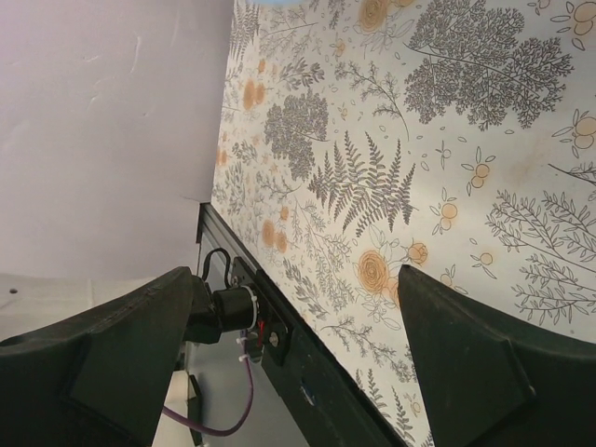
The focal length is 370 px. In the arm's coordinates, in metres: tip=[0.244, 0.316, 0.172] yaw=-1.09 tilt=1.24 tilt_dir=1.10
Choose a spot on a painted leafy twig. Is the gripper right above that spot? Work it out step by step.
Painted leafy twig: at (477, 69)
Where the gripper would land: (510, 259)
Offset right in the image ≈ -0.019 m
Offset up in the image ≈ 0.126 m
Image right, in the arm's axes = (cos(yaw), sin(yaw)) = (cos(-1.09), sin(-1.09)) = (0.462, -0.887)
Image up, in the arm's axes = (-sin(yaw), cos(yaw)) = (0.887, 0.462)
Move = offset right × image right + offset up × image up = -0.019 × (0.462, -0.887) + 0.126 × (0.887, 0.462) = (0.103, 0.075) m
Target = tip + move = (0.244, 0.316) + (0.103, 0.075) = (0.347, 0.391) m
Distance to move = √(0.103² + 0.075²) = 0.127 m
Lined up (within 0.02 m)? 0.127 ≥ 0.02, so no
